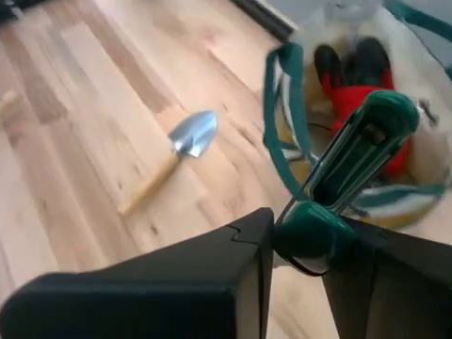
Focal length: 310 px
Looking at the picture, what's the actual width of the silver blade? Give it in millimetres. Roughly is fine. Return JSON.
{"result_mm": 73}
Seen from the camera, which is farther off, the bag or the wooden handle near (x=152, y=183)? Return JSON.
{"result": "wooden handle"}
